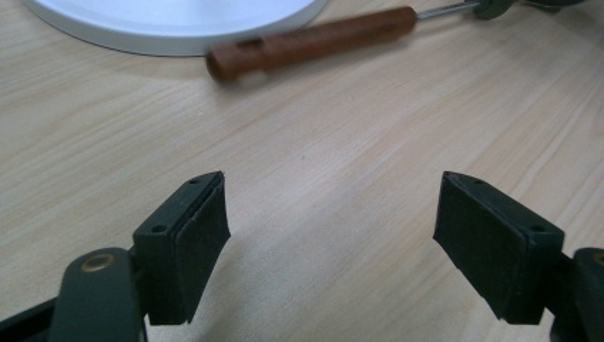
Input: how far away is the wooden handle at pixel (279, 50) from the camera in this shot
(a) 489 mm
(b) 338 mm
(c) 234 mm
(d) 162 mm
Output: d
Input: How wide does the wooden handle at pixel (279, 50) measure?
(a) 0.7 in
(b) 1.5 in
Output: a
